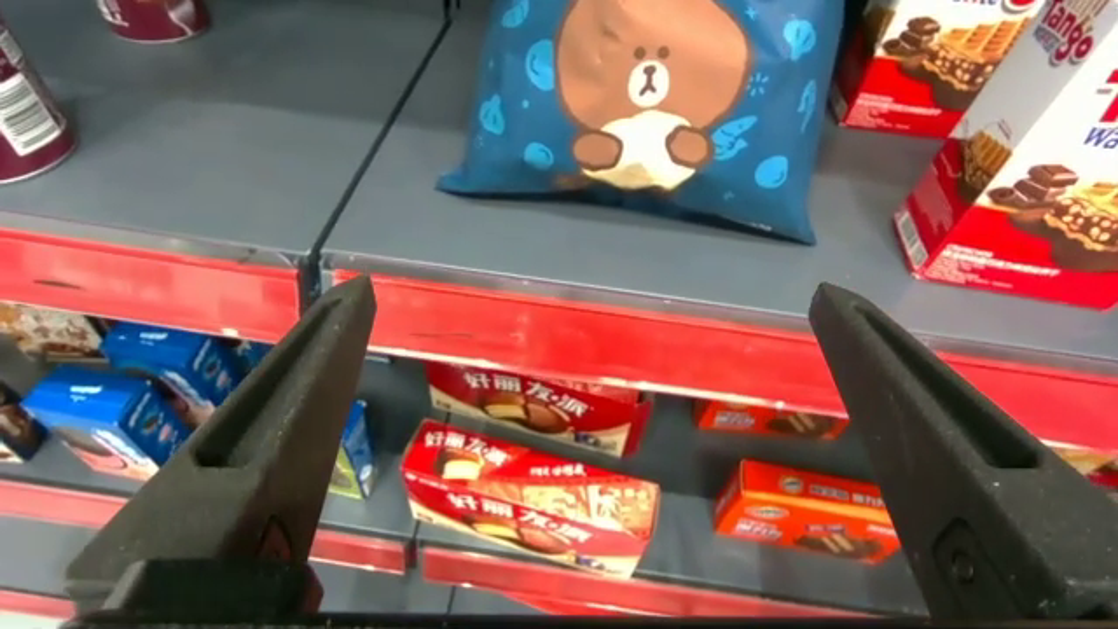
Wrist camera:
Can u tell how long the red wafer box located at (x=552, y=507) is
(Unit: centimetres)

24.4 centimetres.

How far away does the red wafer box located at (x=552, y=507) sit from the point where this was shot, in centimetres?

52.8 centimetres.

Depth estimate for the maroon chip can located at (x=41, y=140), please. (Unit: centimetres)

30.4 centimetres.

